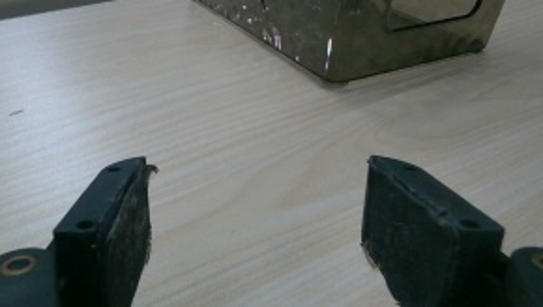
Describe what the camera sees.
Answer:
Two worn gripper fingers reach in from the bottom corners, over a surface with a wood-grain pattern. Beyond them, at the top of the picture, is the lower part of a shiny, box-like object with rounded corners. The surface between the fingers is empty.
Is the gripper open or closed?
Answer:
The gripper is open, with a wide gap between its two fingers.
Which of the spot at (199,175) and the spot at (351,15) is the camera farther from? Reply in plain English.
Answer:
Depth comparison of the spot at (199,175) and the spot at (351,15): the farther is the spot at (351,15).
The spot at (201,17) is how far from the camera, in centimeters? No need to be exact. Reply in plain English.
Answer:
From the viewpoint of this photo, the spot at (201,17) is 39 cm away.
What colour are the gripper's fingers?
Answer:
Black or very dark grey
